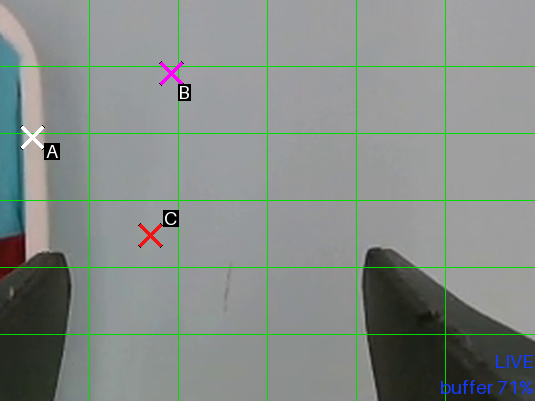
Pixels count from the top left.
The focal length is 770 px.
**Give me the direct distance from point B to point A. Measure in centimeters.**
12.5 cm.

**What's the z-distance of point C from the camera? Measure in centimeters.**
41.4 cm.

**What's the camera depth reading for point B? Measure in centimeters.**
44.4 cm.

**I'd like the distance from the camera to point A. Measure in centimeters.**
34.0 cm.

